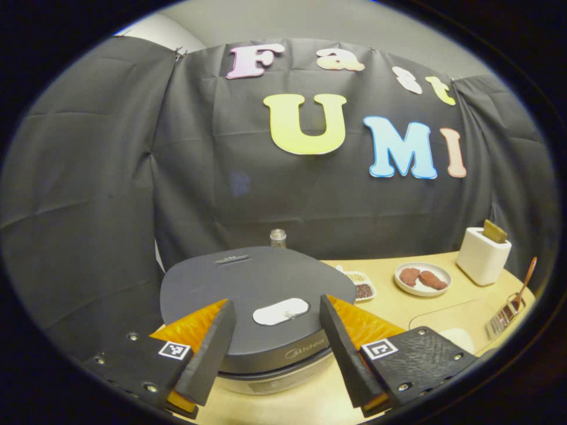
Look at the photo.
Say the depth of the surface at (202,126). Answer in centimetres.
71.0cm.

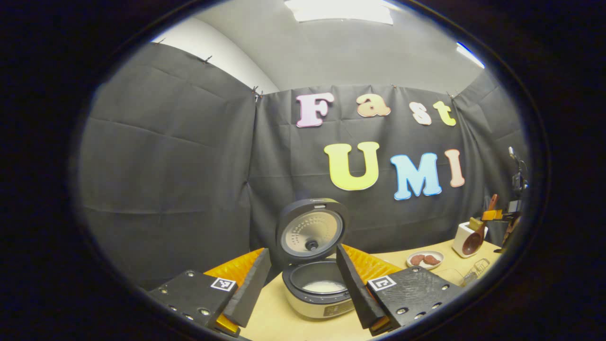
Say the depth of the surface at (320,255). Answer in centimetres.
44.5cm.

